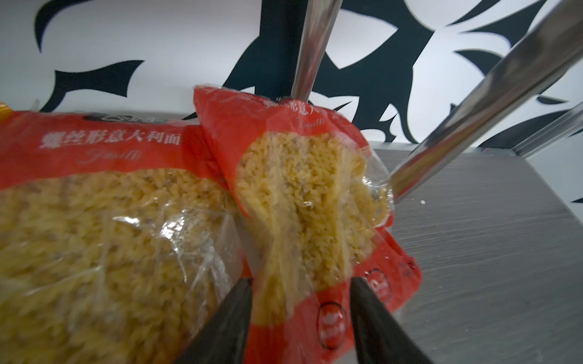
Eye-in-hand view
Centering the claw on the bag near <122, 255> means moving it 3.6 inches left and 0.2 inches up.
